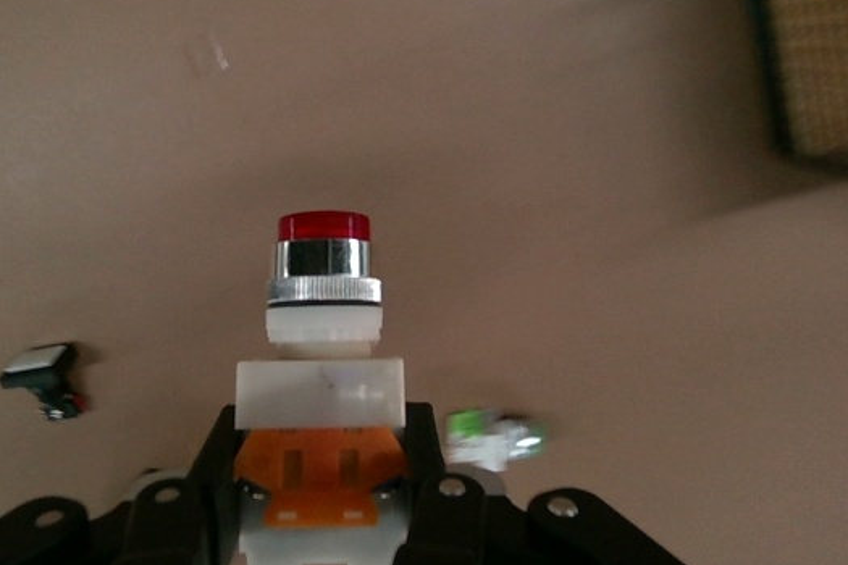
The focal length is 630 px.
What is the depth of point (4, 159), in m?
0.47
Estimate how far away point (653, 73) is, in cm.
40.4
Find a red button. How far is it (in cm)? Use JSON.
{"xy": [302, 226], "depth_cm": 15.6}
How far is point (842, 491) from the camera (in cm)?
45.6
